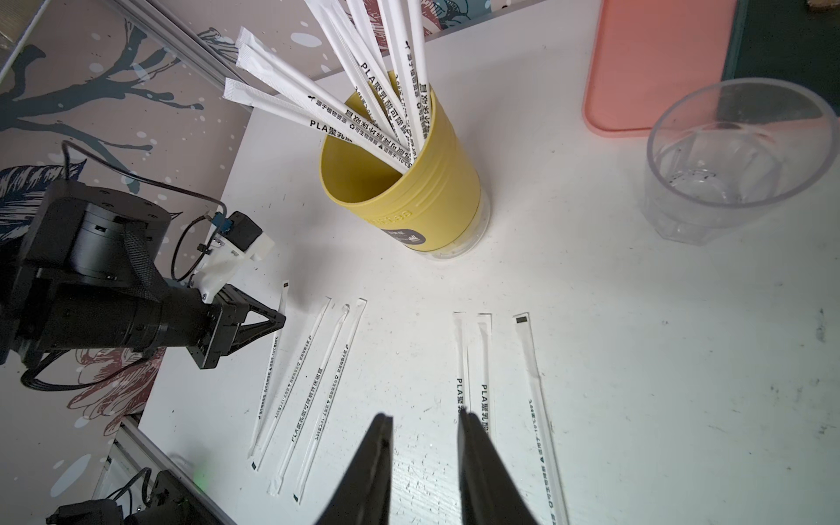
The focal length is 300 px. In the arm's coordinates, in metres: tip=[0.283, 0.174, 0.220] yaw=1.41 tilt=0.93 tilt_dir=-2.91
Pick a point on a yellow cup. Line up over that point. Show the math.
Yellow cup: at (430, 206)
Going straight down, the gripper lands at: (528, 400)
Offset right in the picture ~ -0.044 m
Offset up in the picture ~ 0.139 m
Picture right, in the arm's axes = (cos(yaw), sin(yaw)) = (cos(1.41), sin(1.41)) = (0.160, 0.987)
Picture up, in the arm's axes = (-sin(yaw), cos(yaw)) = (-0.987, 0.160)
Move = offset right * picture right + offset up * picture up = -0.044 * (0.160, 0.987) + 0.139 * (-0.987, 0.160) = (-0.144, -0.021) m
Goal = tip + move = (0.283, 0.174) + (-0.144, -0.021) = (0.139, 0.153) m
Distance to move = sqrt((-0.144)**2 + (-0.021)**2) = 0.146 m
Lined up to begin with (within 0.02 m)? 0.146 >= 0.02, so no
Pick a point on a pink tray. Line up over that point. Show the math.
Pink tray: at (660, 40)
Going straight down, the gripper lands at: (528, 400)
Offset right in the picture ~ 0.170 m
Offset up in the picture ~ 0.320 m
Picture right, in the arm's axes = (cos(yaw), sin(yaw)) = (cos(1.41), sin(1.41)) = (0.160, 0.987)
Picture up, in the arm's axes = (-sin(yaw), cos(yaw)) = (-0.987, 0.160)
Move = offset right * picture right + offset up * picture up = 0.170 * (0.160, 0.987) + 0.320 * (-0.987, 0.160) = (-0.289, 0.219) m
Goal = tip + move = (0.283, 0.174) + (-0.289, 0.219) = (-0.006, 0.393) m
Distance to move = sqrt((-0.289)**2 + 0.219**2) = 0.363 m
Lined up to begin with (within 0.02 m)? 0.363 >= 0.02, so no
